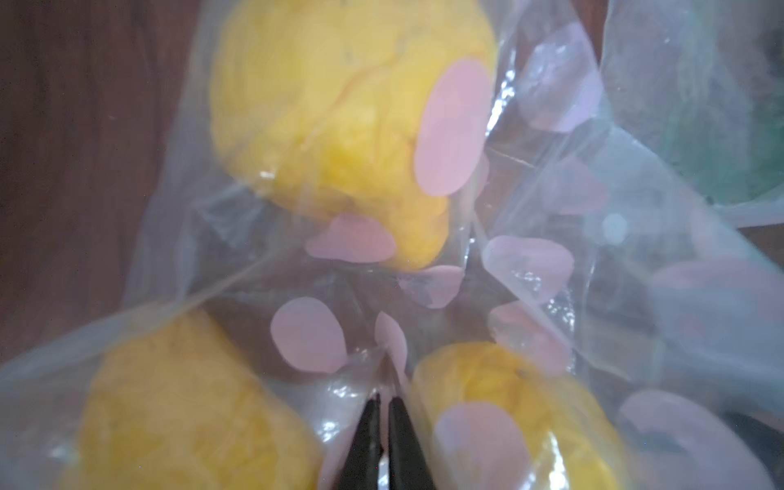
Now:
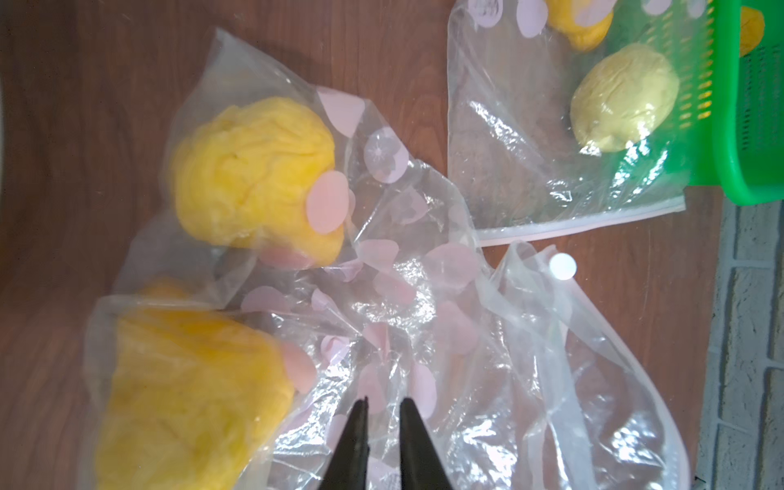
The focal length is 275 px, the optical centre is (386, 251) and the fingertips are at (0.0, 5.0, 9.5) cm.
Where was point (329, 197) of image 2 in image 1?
[462, 125]
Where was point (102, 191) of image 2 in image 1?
[116, 116]
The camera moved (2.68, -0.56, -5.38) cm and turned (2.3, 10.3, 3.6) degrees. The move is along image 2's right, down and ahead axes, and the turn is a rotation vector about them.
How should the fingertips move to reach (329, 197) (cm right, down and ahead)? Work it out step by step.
Same point in image 1: (462, 125)
Lens distortion: small
Corrected for the turn = (462, 125) rotated by (-2.3, -10.3, -3.6) degrees = (403, 139)
Disparity in x = 403 - 329 = 74 px
Pixels from centre = 403 - 386 = 17 px
Depth = (focal length * move right - pixels from centre * move ahead) / disparity = (275 * 2.68 - 17 * (-5.38)) / 74 = (737 - (-91.46)) / 74 = 828.46 / 74 = 11.2 cm
Right of the camera = (x - centre x) * depth / focal length = (329 - 386) * 11.2 / 275 = -2.3 cm
Down from the camera = (y - centre y) * depth / focal length = (197 - 251) * 11.2 / 275 = -2.2 cm
From the fingertips = (right, down, depth) - fingertips = (-2.3, -2.2, 11.2) - (0.0, 5.0, 9.5) = (-2.3, -7.2, 1.7) cm
Between the fingers? no
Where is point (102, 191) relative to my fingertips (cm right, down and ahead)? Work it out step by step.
Same point in image 1: (116, 116)
Lens distortion: small
Corrected for the turn = (116, 116) rotated by (-2.3, -10.3, -3.6) degrees = (-6, 122)
Disparity in x = -6 - 102 = -108 px
Pixels from centre = -6 - 386 = -392 px
Depth = (focal length * move right - pixels from centre * move ahead) / disparity = (275 * 2.68 - (-392) * (-5.38)) / (-108) = (737 - 2108.96) / (-108) = -1371.96 / (-108) = 12.7 cm
Right of the camera: about -13.2 cm
Down from the camera: about -2.6 cm
From the fingertips = (right, down, depth) - fingertips = (-13.2, -2.6, 12.7) - (0.0, 5.0, 9.5) = (-13.2, -7.6, 3.2) cm
Between the fingers? no
